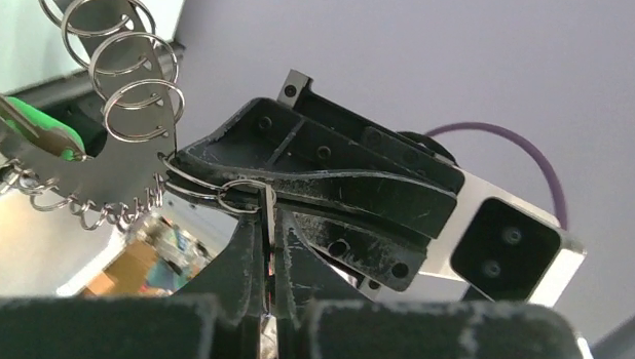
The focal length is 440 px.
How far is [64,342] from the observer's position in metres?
0.031

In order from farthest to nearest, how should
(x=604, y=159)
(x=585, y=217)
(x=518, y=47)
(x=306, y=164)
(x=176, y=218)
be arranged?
1. (x=585, y=217)
2. (x=604, y=159)
3. (x=518, y=47)
4. (x=176, y=218)
5. (x=306, y=164)

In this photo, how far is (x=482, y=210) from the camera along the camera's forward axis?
21.8cm

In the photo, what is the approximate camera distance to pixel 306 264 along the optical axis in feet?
0.317

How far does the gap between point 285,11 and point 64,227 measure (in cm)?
53.3

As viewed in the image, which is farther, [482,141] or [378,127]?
[482,141]

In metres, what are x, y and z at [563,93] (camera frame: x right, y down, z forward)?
(0.365, -0.129, 0.687)

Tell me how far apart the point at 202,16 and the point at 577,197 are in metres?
0.700

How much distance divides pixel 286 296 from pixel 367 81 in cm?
70.0

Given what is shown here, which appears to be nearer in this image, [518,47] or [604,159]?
[518,47]

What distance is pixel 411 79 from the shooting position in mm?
729

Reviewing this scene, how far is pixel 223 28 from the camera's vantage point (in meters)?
0.761

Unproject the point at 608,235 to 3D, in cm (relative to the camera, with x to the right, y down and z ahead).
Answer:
(47.6, 9.1, 77.3)

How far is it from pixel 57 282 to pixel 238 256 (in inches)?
36.29

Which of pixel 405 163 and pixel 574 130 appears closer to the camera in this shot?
pixel 405 163

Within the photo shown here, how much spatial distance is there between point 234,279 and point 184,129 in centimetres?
83.6

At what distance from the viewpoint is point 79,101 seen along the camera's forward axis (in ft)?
1.755

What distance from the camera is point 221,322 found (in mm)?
40

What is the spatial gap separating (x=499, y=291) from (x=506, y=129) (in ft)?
1.877

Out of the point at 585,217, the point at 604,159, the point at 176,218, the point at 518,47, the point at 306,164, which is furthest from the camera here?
the point at 585,217

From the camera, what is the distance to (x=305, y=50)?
748 mm

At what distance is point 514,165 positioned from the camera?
0.742 m

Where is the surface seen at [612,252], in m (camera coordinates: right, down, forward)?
(0.489, 0.121, 0.784)
